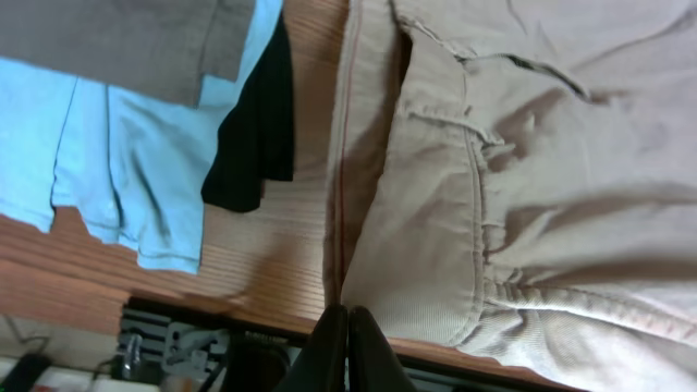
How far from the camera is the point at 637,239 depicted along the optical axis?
29.7 centimetres

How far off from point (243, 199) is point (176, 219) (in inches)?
2.92

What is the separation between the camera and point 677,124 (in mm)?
295

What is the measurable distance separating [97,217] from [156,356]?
162mm

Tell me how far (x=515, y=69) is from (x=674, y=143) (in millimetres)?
155

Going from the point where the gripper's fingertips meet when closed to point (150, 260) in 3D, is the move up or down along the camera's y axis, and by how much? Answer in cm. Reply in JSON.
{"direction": "down", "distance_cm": 3.0}

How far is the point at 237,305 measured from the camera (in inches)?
15.28

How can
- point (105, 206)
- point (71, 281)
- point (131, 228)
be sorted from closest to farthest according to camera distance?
point (105, 206)
point (131, 228)
point (71, 281)

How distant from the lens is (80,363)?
1.278 m

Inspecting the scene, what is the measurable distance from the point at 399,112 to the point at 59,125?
0.287 metres

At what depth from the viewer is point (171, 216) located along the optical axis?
13.33 inches

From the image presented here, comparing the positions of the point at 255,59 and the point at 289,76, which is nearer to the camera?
the point at 255,59

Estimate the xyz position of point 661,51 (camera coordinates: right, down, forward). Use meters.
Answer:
(0.251, -0.117, 0.282)

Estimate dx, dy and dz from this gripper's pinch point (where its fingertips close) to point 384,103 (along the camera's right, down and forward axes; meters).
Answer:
(0.025, -0.099, 0.152)

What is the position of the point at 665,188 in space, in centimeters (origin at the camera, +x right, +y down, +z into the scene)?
(27.2, -0.7, 30.2)

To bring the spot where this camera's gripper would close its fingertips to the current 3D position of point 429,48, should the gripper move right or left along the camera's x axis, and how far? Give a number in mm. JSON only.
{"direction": "right", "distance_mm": 60}

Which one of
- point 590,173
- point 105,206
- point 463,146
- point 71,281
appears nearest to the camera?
point 463,146

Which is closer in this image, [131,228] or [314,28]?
[314,28]

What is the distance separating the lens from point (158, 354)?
37.1 cm

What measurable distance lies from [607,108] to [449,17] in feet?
0.501

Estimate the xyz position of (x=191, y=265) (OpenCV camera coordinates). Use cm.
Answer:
(-16.4, 7.0, 36.3)

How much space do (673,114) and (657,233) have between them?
3.97 inches

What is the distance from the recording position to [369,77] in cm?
24.7

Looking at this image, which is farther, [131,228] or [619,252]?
[131,228]

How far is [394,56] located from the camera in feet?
0.839

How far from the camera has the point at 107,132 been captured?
0.297 metres

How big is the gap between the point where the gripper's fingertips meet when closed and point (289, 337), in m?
0.317
